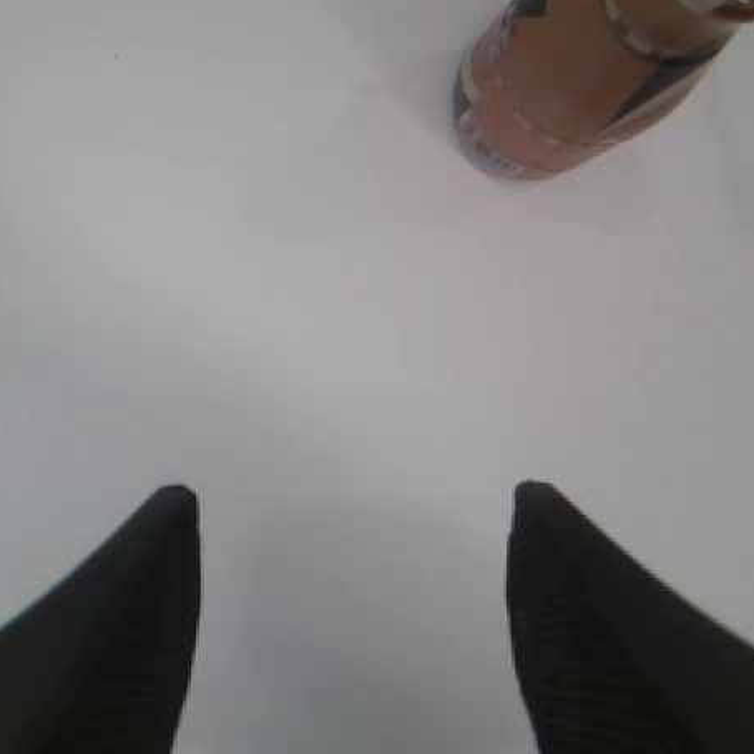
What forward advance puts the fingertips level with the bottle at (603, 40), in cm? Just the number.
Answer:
11.5
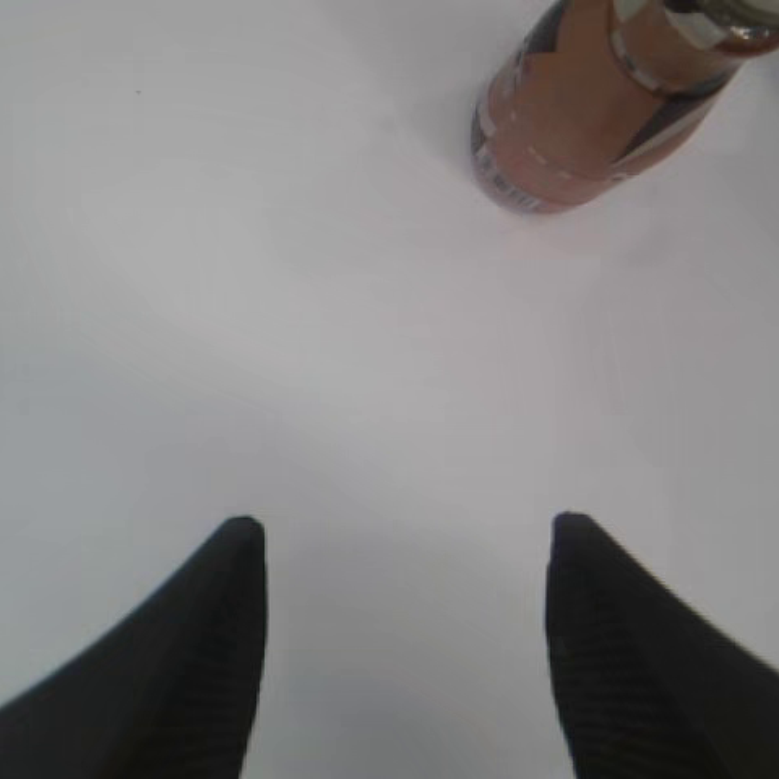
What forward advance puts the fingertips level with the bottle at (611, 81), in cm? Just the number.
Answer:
11.7
